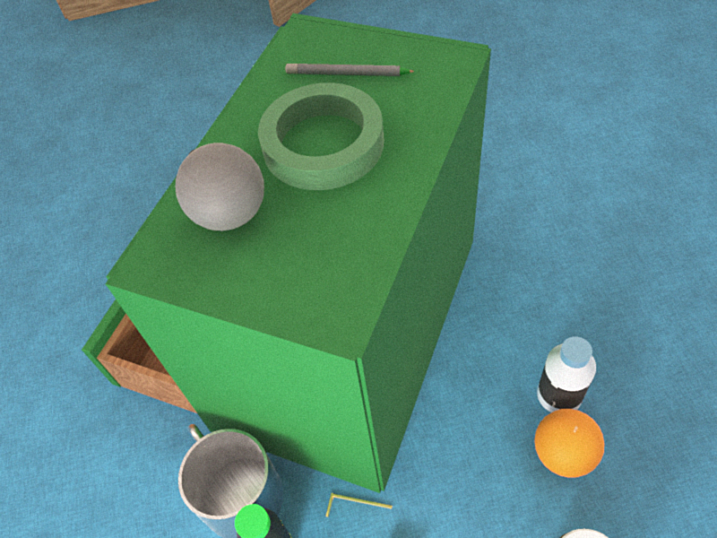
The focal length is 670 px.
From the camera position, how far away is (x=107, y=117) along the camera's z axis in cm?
111.4

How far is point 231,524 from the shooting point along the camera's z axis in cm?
65.8

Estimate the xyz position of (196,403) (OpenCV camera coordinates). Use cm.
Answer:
(-17.0, 14.1, 70.4)

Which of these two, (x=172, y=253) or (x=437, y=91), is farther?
(x=437, y=91)

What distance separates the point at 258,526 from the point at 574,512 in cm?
32.9

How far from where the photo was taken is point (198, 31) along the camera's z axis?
1228 millimetres

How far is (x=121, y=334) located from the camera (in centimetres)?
77.4

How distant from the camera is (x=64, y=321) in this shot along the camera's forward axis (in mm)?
887

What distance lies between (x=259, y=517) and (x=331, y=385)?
174mm

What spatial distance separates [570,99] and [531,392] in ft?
1.658

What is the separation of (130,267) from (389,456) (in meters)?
0.335

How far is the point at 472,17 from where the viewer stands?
1185mm

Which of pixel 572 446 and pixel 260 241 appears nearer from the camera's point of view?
pixel 260 241

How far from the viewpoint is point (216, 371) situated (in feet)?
1.960

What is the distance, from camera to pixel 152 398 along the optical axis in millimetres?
812

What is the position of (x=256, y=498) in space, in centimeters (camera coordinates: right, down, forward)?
(-9.8, 22.2, 64.6)

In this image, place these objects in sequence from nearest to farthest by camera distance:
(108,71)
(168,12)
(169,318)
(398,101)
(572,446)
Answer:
(169,318) < (398,101) < (572,446) < (108,71) < (168,12)
